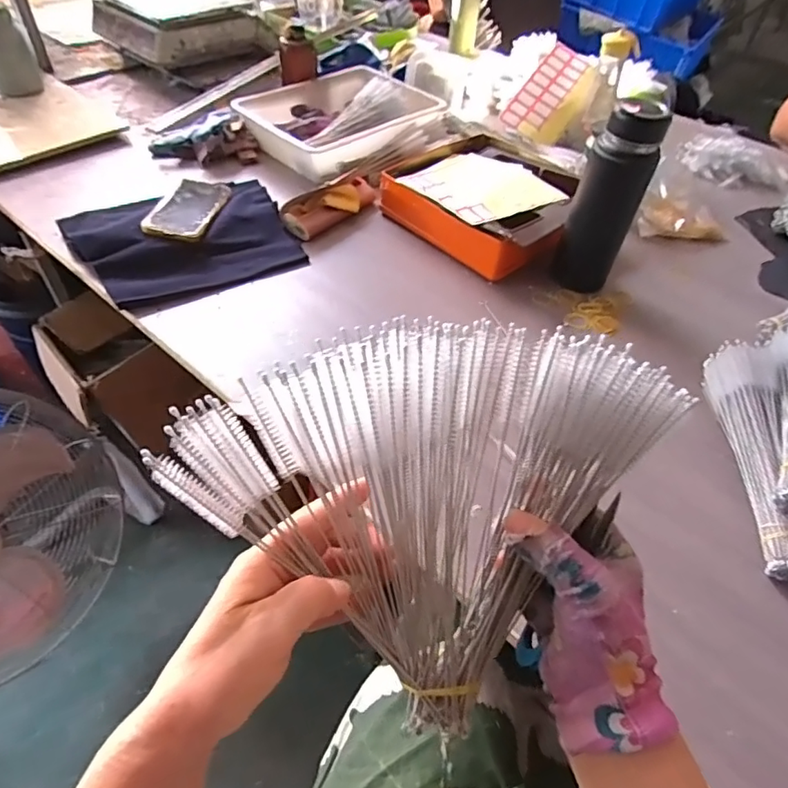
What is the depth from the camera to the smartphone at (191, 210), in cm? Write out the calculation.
Opposite edges: (141, 229), (231, 189)
Real size across the view ≈ 14.2 cm
Size in pixels = √((231 − 141)² + (229 − 189)²) = 98 px
Focal length ≈ 530 px
Depth = focal length × real size ÷ size in pixels = 530 × 14.2 ÷ 98 = 76.8 cm
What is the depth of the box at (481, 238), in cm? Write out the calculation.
Opposite edges: (383, 173), (528, 263)
Real size across the view ≈ 27.0 cm
Size in pixels = √((528 − 383)² + (263 − 173)²) = 171 px
Depth = focal length × real size ÷ size in pixels = 530 × 27.0 ÷ 171 = 83.7 cm
